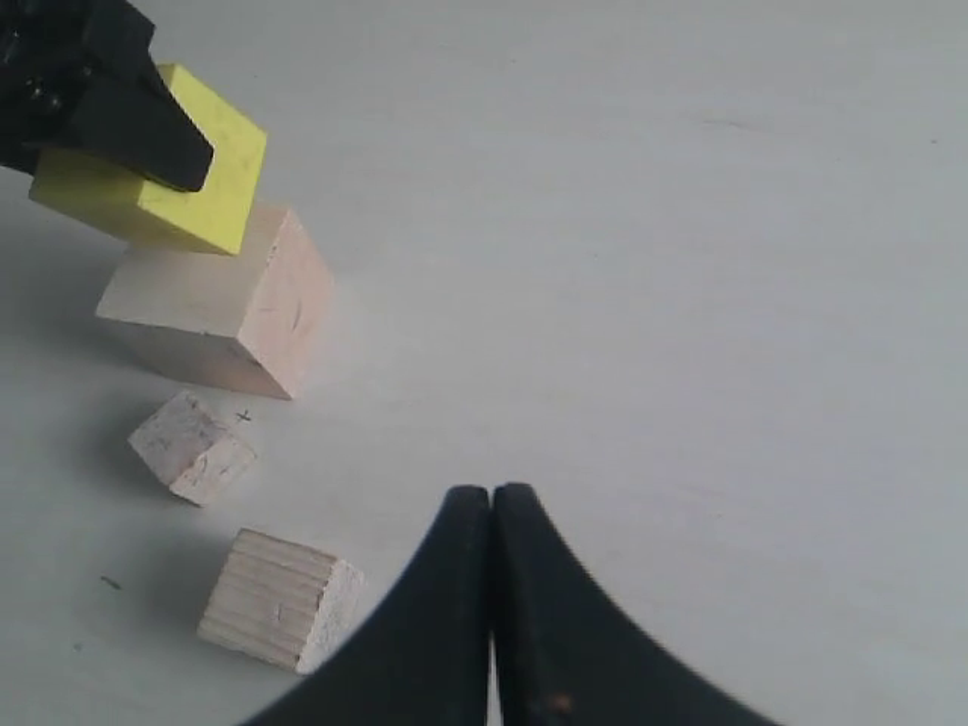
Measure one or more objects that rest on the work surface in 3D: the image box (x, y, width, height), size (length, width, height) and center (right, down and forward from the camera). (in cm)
wooden block: [129, 392, 127, 115], [4.2, 4.0, 4.1], [-15.1, 4.7, 40.0] cm

